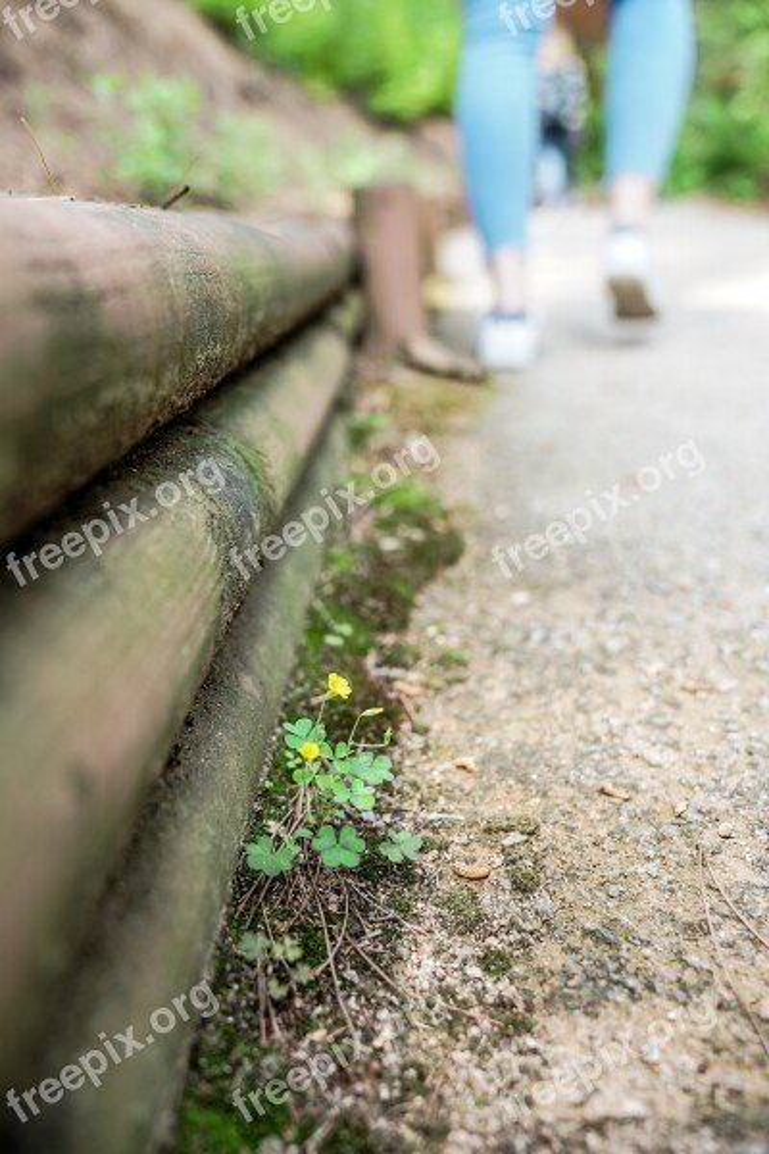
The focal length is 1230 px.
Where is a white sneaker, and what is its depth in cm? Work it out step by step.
Location: (631, 275)
Opposite edges: (621, 229), (639, 320)
Size in the image = √((639 - 621)² + (320 - 229)²) = 93 px
True size ≈ 13.6 cm
Depth = focal length × true size / size in the image = 1230 × 13.6 / 93 = 179.9 cm
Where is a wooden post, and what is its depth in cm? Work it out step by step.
Location: (393, 262)
Opposite edges: (387, 185), (398, 347)
Size in the image = √((398 - 387)² + (347 - 185)²) = 162 px
True size ≈ 25.6 cm
Depth = focal length × true size / size in the image = 1230 × 25.6 / 162 = 194.4 cm
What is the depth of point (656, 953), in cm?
92.2
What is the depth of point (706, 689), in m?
1.130
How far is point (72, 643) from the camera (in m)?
0.804
